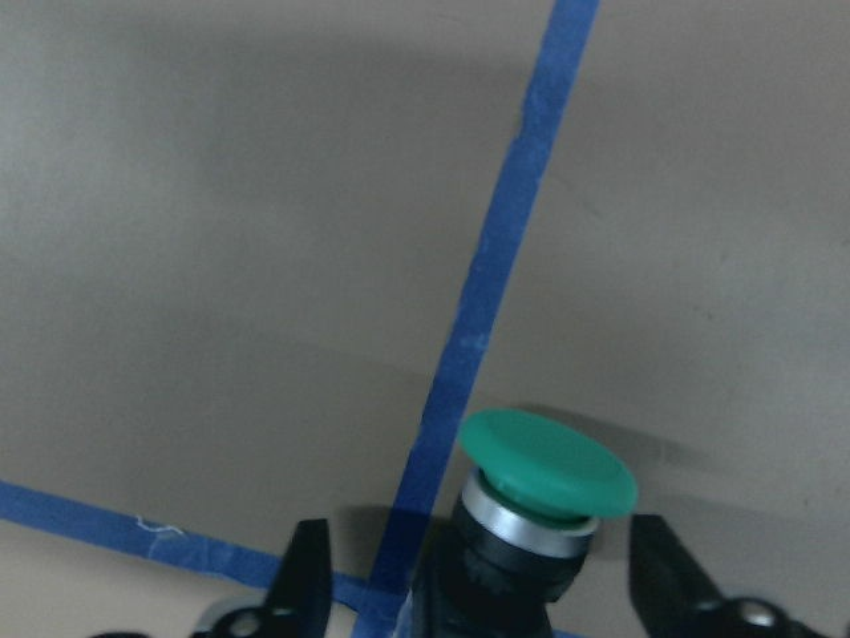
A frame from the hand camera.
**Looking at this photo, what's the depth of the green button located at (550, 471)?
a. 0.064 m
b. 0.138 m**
b

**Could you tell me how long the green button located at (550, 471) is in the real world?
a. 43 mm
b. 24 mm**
a

